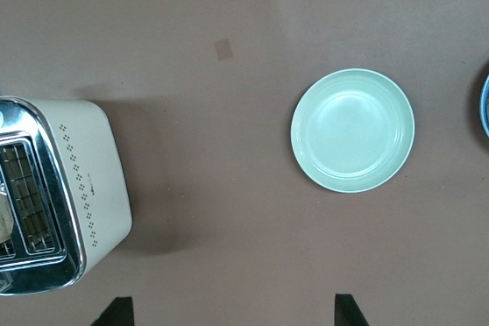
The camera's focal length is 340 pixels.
The width of the pale mint-green plate at pixel column 353, row 122 is 20.0 cm.
Of the two, the pale mint-green plate at pixel column 353, row 122 and the toaster at pixel column 49, row 151, the one nearest the camera is the toaster.
